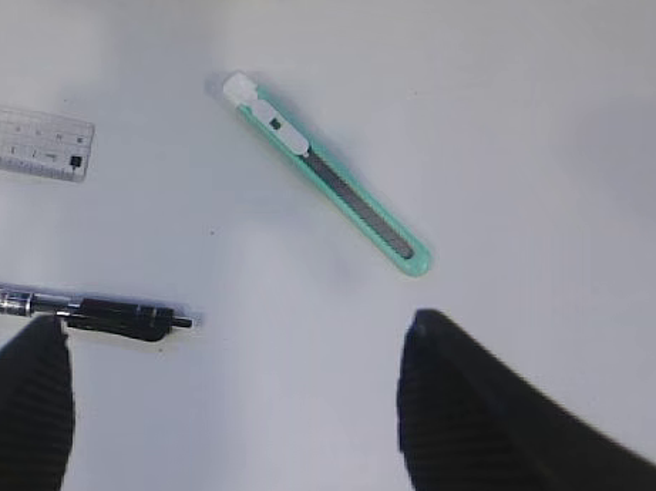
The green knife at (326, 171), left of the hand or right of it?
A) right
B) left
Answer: A
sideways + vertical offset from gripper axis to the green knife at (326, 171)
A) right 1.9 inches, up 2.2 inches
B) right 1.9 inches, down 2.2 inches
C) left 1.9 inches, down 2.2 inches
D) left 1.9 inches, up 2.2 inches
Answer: B
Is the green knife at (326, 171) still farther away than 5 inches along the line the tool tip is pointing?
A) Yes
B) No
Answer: A
